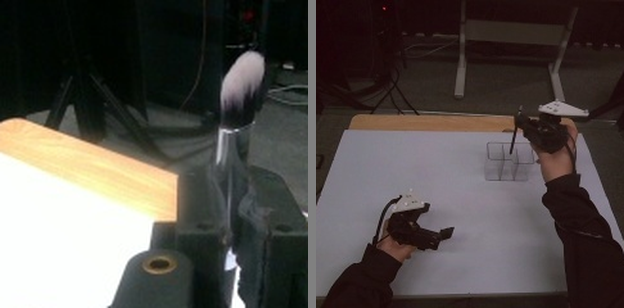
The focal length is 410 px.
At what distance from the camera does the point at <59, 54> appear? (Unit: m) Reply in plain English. Approximately 1.57 meters.
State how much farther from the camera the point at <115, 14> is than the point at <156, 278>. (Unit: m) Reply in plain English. Roughly 1.37 meters.
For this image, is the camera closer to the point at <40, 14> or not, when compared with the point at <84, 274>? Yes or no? No.
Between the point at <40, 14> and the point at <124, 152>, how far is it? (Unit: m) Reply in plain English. 0.57 meters
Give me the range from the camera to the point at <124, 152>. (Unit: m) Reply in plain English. Roughly 1.66 meters from the viewpoint.
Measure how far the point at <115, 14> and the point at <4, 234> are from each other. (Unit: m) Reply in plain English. They're about 1.16 meters apart.
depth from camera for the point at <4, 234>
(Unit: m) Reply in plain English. Maybe 0.42 meters.
